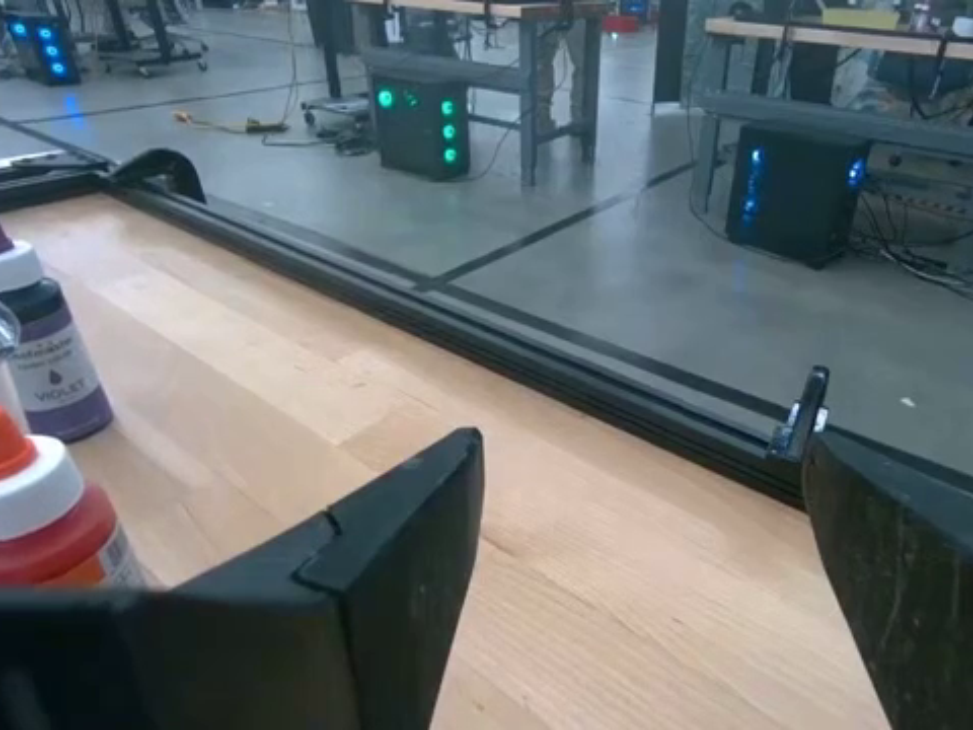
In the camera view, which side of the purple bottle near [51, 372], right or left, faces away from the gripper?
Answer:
left
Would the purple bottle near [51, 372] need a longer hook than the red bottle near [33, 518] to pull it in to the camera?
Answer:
yes
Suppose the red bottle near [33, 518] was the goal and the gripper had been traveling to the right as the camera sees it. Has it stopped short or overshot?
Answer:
overshot
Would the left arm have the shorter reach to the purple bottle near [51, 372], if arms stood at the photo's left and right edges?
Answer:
yes
